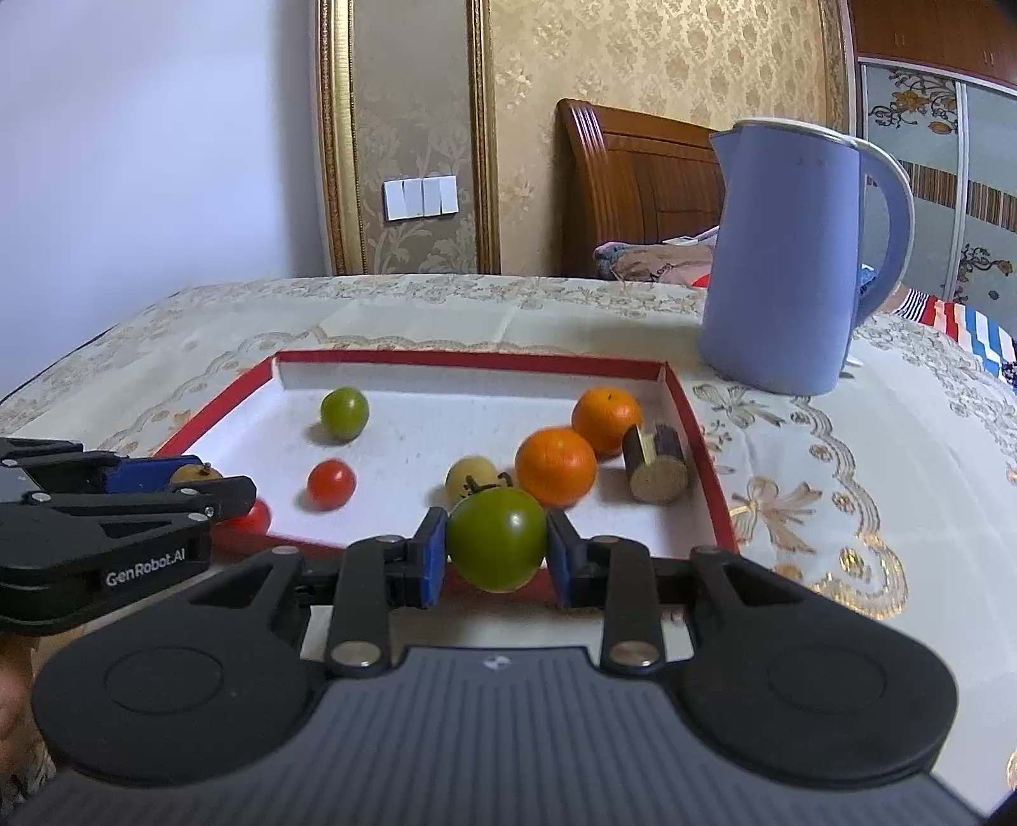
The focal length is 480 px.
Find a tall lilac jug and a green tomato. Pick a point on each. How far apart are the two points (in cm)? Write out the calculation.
Tall lilac jug: at (785, 267), depth: about 32.2 cm
Green tomato: at (498, 537), depth: about 12.5 cm
Offset in the image plane: about 27.7 cm
Depth offset = 32.2 - 12.5 = 19.7 cm
Straight-line distance = sqrt(offset in the image plane^2 + depth offset^2) = sqrt(27.7^2 + 19.7^2) = 34.0 cm
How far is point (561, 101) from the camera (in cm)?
108.7
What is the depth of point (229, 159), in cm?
80.2
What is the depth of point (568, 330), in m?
0.479
